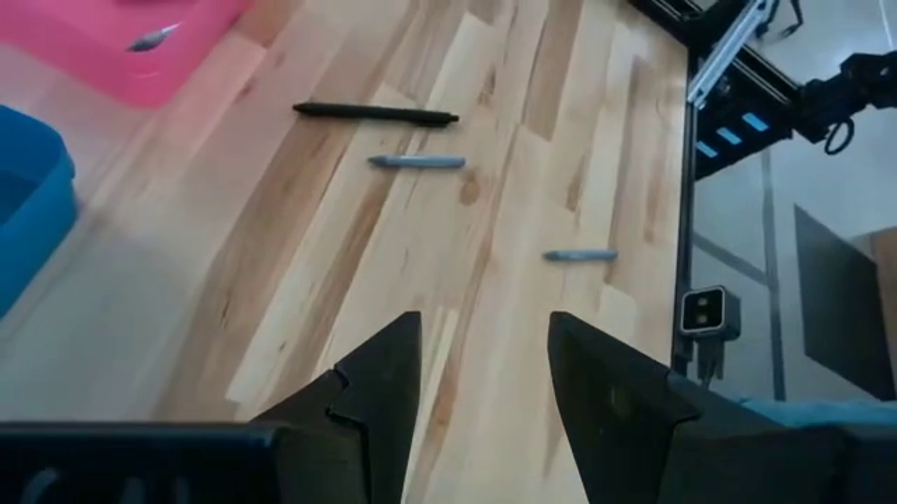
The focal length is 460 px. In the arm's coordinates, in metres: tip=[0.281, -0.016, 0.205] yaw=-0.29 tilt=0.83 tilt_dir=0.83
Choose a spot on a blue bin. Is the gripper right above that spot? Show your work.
Blue bin: pixel (38, 209)
Spot straight below the gripper: (324, 398)
Offset right in the image ≈ -0.154 m
Offset up in the image ≈ 0.078 m
Image right, in the arm's axes = (cos(yaw), sin(yaw)) = (cos(-0.29), sin(-0.29)) = (0.958, -0.286)
Image up, in the arm's axes = (-sin(yaw), cos(yaw)) = (0.286, 0.958)
Move = offset right × image right + offset up × image up = -0.154 × (0.958, -0.286) + 0.078 × (0.286, 0.958) = (-0.125, 0.119) m
Target = tip + move = (0.281, -0.016) + (-0.125, 0.119) = (0.156, 0.103) m
Distance to move = √((-0.125)² + 0.119²) = 0.173 m
Lined up (within 0.02 m)? 0.173 ≥ 0.02, so no
